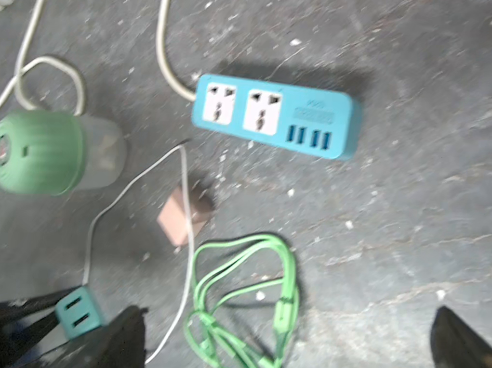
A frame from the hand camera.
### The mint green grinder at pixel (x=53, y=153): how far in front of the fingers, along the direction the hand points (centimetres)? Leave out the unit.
22.3

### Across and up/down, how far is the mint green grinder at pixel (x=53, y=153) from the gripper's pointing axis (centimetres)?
left by 24.5, down by 7.3

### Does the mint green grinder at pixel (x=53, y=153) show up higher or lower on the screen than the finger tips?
higher

